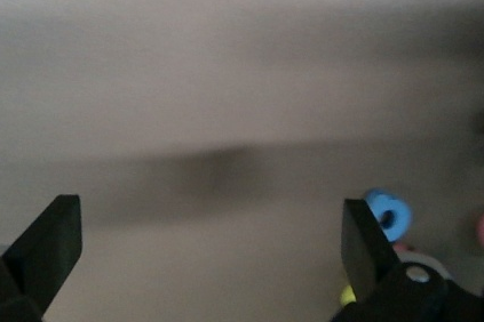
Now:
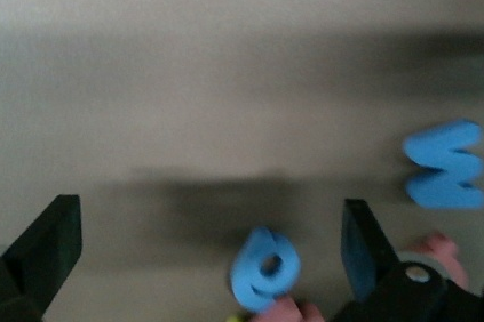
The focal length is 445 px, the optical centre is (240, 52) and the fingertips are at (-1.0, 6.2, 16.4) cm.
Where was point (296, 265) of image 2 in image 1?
[408, 216]
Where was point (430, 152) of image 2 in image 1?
out of view
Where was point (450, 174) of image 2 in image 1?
out of view
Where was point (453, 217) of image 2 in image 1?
out of view
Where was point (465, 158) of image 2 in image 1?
out of view
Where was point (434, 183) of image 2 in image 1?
out of view
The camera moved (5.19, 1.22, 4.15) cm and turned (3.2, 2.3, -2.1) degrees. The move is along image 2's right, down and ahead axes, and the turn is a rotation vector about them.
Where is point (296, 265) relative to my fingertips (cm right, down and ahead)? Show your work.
In image 1: (408, 216)
Lens distortion: small
Corrected for the turn = (408, 216) rotated by (-3.2, -2.3, 2.1) degrees = (385, 248)
Disparity in x = 385 − 296 = 89 px
Pixels from centre = 385 − 240 = 145 px
Depth = (focal length × move right − pixels from centre × move ahead) ÷ disparity = (445 × 5.19 − 145 × 4.15) ÷ 89 = (2309.55 − 601.75) ÷ 89 = 1707.8 ÷ 89 = 19.2 cm
Right of the camera = (x − centre x) × depth ÷ focal length = (296 − 240) × 19.2 ÷ 445 = 2.4 cm
Down from the camera = (y − centre y) × depth ÷ focal length = (265 − 52) × 19.2 ÷ 445 = 9.2 cm
From the fingertips = (right, down, depth) − fingertips = (2.4, 9.2, 19.2) − (-1.0, 6.2, 16.4) = (3.4, 3.0, 2.8) cm
If I closed now, would that point be between the fingertips? no
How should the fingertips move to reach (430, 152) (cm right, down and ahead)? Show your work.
In image 1: out of view, so can't triangulate
Depth ≈ 19.0 cm
Right of the camera = (x − centre x) × depth ÷ focal length = (430 − 240) × 19.0 ÷ 445 = 8.1 cm
Down from the camera = (y − centre y) × depth ÷ focal length = (152 − 52) × 19.0 ÷ 445 = 4.3 cm
From the fingertips = (right, down, depth) − fingertips = (8.1, 4.3, 19.0) − (-1.0, 6.2, 16.4) = (9.1, -1.9, 2.6) cm
If I closed now, would that point be between the fingertips? no
